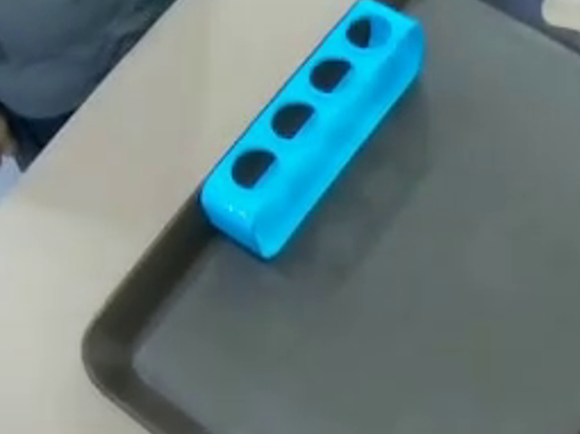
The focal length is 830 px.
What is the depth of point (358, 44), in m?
0.510
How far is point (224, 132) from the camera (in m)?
0.547
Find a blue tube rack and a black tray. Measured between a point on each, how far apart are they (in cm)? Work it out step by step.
Blue tube rack: at (285, 162), depth: about 46.5 cm
Black tray: at (426, 378), depth: about 47.3 cm
Difference in the image plane: about 14.8 cm
Depth difference = 47.3 - 46.5 = 0.8 cm
Straight-line distance = sqrt(difference in the image plane^2 + depth difference^2) = sqrt(14.8^2 + 0.8^2) = 14.8 cm
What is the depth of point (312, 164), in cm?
48.3
